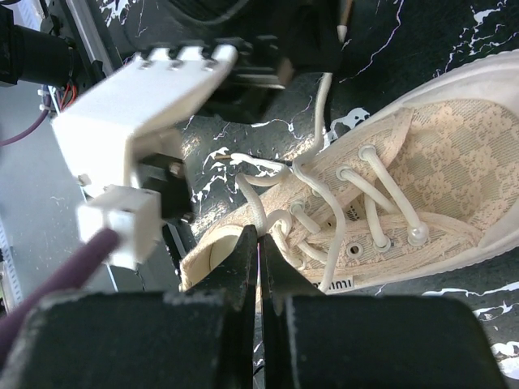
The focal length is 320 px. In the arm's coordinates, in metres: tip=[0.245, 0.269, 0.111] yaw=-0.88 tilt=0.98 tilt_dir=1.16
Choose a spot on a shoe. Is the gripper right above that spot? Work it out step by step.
Shoe: at (422, 177)
Going straight down, the gripper lands at: (286, 232)
Offset right in the image ≈ 0.061 m
Offset up in the image ≈ 0.029 m
Image right, in the arm's axes = (cos(yaw), sin(yaw)) = (cos(-0.88), sin(-0.88)) = (0.637, -0.771)
Image up, in the arm's axes = (-sin(yaw), cos(yaw)) = (0.771, 0.637)
Move = offset right * image right + offset up * image up = 0.061 * (0.637, -0.771) + 0.029 * (0.771, 0.637) = (0.061, -0.029) m
Goal = tip + move = (0.245, 0.269) + (0.061, -0.029) = (0.306, 0.240) m
Distance to move = sqrt(0.061^2 + (-0.029)^2) = 0.068 m
Lined up (within 0.02 m)? 0.068 >= 0.02, so no
